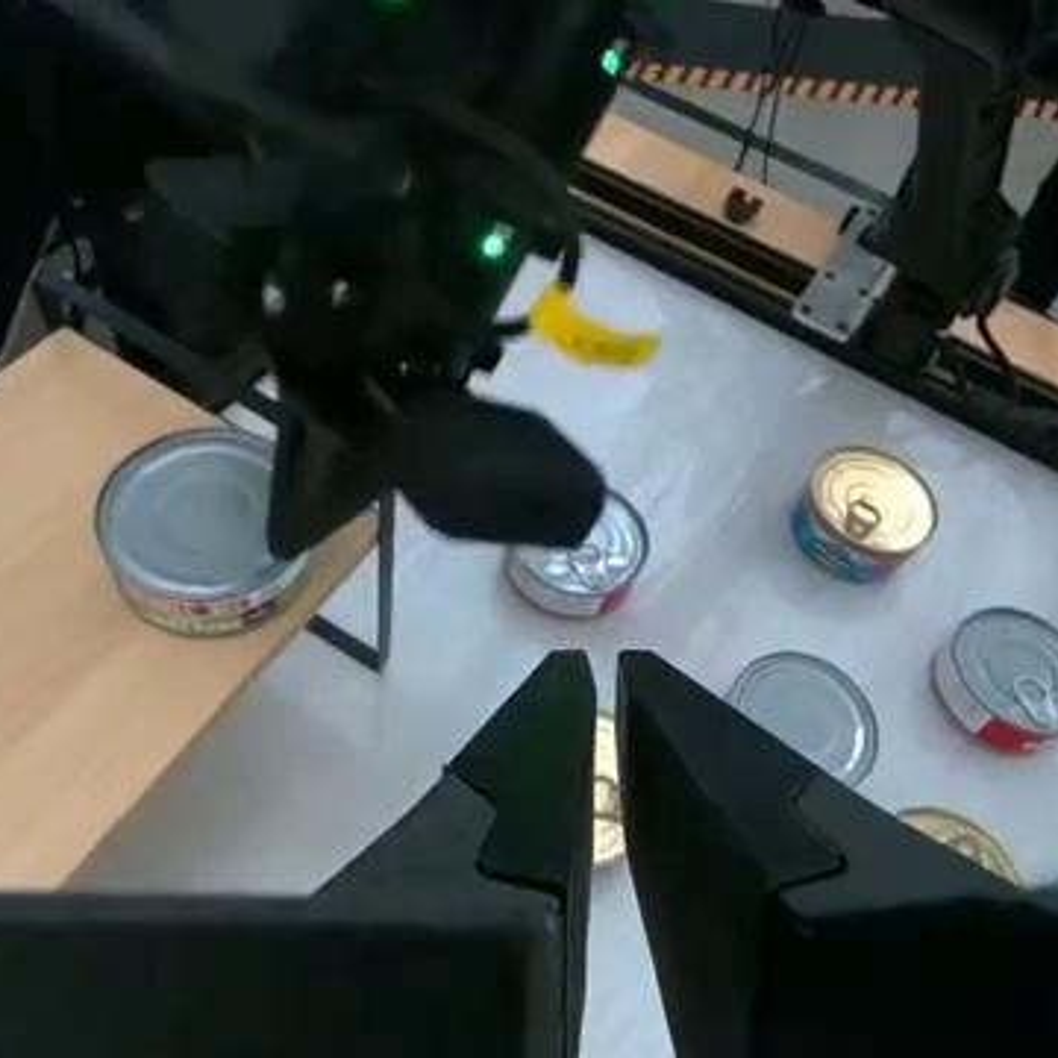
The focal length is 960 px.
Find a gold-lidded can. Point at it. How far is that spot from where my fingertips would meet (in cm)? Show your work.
Where the fingertips would meet: pixel (592, 705), depth ≈ 11.0 cm
Gold-lidded can: pixel (865, 515), depth ≈ 61.4 cm
Forward = object depth - fingertip depth = 61.4 - 11.0 = 50.4 cm
Right of the fingertips ≈ 22.3 cm
Down from the fingertips ≈ -3.4 cm
Straight-line distance = sqrt(forward^2 + right^2 + down^2) = sqrt(50.4^2 + 22.3^2 + (-3.4)^2) = 55.2 cm
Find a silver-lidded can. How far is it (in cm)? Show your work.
Pixel: (794, 692)
Edges: (754, 665), (876, 751)
Size in pixels = sqrt((876 - 754)^2 + (751 - 665)^2) = 149 px
Real size ≈ 8.1 cm
Distance = focal length * real size / size in pixels = 960 * 8.1 / 149 = 52.2 cm
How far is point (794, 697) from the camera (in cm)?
53.9
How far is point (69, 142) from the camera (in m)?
1.74
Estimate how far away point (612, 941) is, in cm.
48.0
